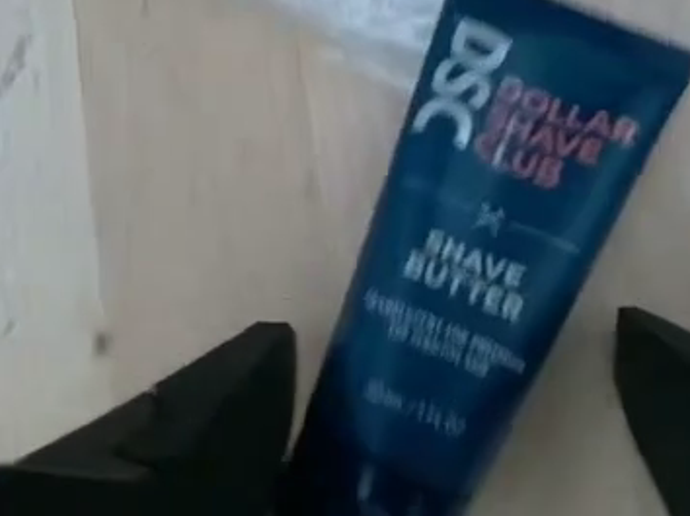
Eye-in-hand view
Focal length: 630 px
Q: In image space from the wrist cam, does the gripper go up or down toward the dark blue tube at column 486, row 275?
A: For pointing at the dark blue tube at column 486, row 275, the required shift in the wrist image is up.
